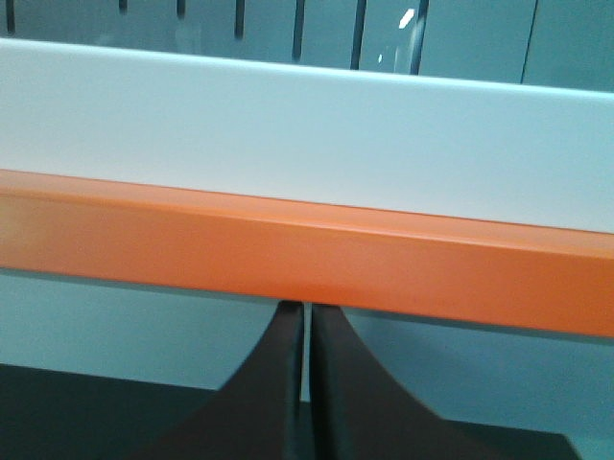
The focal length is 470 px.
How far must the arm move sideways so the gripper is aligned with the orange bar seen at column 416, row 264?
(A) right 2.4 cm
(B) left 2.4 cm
(A)
